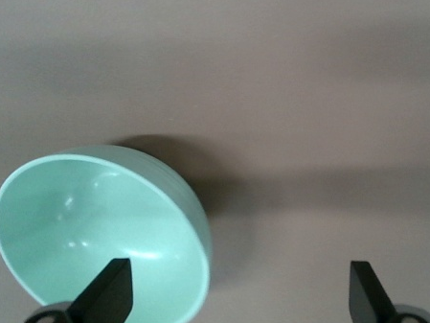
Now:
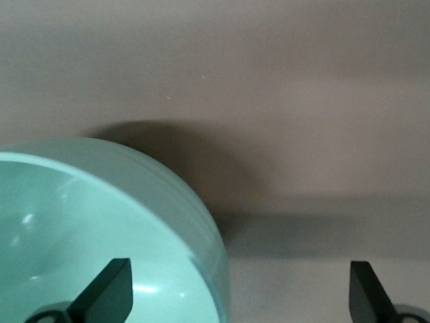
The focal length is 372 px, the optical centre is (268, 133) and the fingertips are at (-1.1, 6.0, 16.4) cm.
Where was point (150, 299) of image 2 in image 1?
[154, 263]
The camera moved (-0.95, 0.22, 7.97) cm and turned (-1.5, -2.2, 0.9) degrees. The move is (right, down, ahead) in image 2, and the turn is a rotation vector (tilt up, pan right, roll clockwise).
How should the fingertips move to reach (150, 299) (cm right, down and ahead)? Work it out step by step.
Same point in image 1: (154, 263)
Lens distortion: small
Without the rotation = (154, 263) rotated by (1.5, 2.2, -0.9) degrees = (172, 252)
Parallax in y = 252 - 299 = -47 px
Pixels from centre = 252 - 133 = 119 px
Depth = (focal length × move down - pixels from centre × move ahead) / parallax = (372 × 0.22 - 119 × 7.97) / (-47) = (81.84 - 948.43) / (-47) = -866.59 / (-47) = 18.4 cm
Right of the camera = (x - centre x) × depth / focal length = (150 - 268) × 18.4 / 372 = -5.8 cm
Down from the camera = (y - centre y) × depth / focal length = (299 - 133) × 18.4 / 372 = 8.2 cm
Offset = (right, down, depth) - fingertips = (-5.8, 8.2, 18.4) - (-1.1, 6.0, 16.4) = (-4.7, 2.2, 2.0) cm
Is that point where the fingertips would close? no
